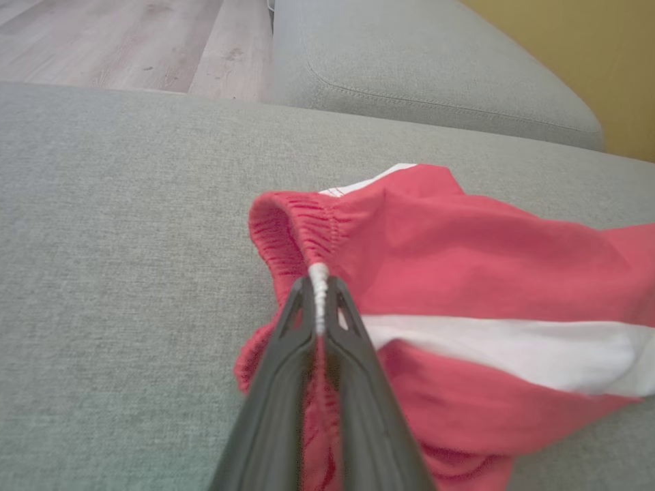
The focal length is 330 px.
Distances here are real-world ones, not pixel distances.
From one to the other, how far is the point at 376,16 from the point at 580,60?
447mm

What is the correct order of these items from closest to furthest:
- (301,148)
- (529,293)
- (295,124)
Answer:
(529,293), (301,148), (295,124)

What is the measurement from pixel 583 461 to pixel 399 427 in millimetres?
135

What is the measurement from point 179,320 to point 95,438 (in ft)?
0.166

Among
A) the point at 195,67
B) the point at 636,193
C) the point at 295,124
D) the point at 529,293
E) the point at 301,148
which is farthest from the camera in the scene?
the point at 195,67

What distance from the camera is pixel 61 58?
3.382 feet

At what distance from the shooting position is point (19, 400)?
11.0cm

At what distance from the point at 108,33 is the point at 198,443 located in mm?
1605

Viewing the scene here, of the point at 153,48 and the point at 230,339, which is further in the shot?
the point at 153,48

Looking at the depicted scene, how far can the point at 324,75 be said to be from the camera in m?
0.484

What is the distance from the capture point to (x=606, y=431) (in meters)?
0.145

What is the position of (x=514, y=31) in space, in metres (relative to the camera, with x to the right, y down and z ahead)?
(0.493, -0.567, 0.897)

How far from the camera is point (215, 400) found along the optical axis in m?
0.123

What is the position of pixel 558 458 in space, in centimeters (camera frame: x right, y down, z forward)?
(9.7, 8.9, 13.4)

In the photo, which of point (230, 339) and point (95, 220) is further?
point (95, 220)

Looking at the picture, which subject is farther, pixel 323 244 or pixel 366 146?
pixel 366 146

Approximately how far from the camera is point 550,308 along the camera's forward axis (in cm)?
13.5

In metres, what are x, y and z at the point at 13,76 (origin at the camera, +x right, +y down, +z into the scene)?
(-0.901, -0.490, 0.907)

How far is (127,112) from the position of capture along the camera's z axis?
25.5cm

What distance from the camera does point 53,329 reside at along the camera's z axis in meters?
0.128

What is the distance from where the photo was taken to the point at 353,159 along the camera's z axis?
254 millimetres

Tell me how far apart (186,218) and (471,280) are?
145 millimetres

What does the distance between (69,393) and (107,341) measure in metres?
0.022
